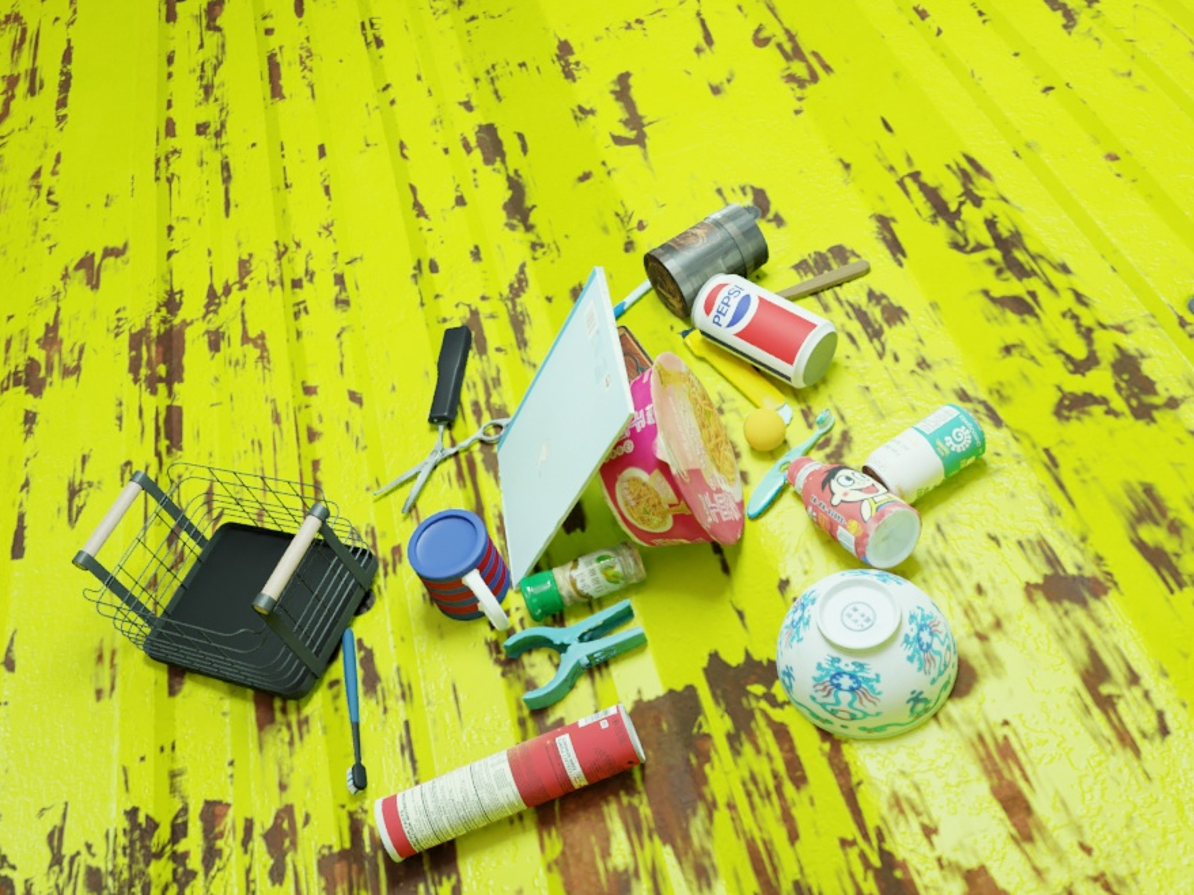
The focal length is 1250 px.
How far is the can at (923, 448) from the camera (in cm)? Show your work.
Edge pixels: (882, 483), (975, 418)
True size ≈ 9.9 cm
Apparent size = sqrt((975 - 882)^2 + (483 - 418)^2) = 113 px
Depth = focal length * true size / apparent size = 1250 * 9.9 / 113 = 109.5 cm
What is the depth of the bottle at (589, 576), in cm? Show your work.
Edge pixels: (525, 602), (641, 558)
True size ≈ 11.1 cm
Apparent size = sqrt((641 - 525)^2 + (602 - 558)^2) = 124 px
Depth = focal length * true size / apparent size = 1250 * 11.1 / 124 = 111.9 cm
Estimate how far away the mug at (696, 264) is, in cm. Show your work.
Edge pixels: (649, 280), (759, 214)
True size ≈ 13.6 cm
Apparent size = sqrt((759 - 649)^2 + (280 - 214)^2) = 128 px
Depth = focal length * true size / apparent size = 1250 * 13.6 / 128 = 132.8 cm
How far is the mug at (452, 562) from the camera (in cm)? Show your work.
Edge pixels: (442, 510), (505, 631)
True size ≈ 12.3 cm
Apparent size = sqrt((505 - 442)^2 + (631 - 510)^2) = 136 px
Depth = focal length * true size / apparent size = 1250 * 12.3 / 136 = 113.1 cm
